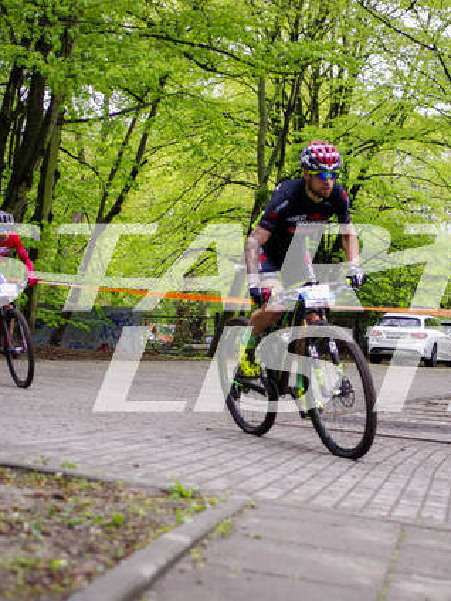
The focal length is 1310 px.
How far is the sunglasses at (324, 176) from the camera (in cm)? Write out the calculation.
Edges: (309, 174), (338, 172)
True size ≈ 16.5 cm
Size in pixels = √((338 − 309)² + (174 − 172)²) = 29 px
Depth = focal length × true size / size in pixels = 1310 × 16.5 / 29 = 745.3 cm
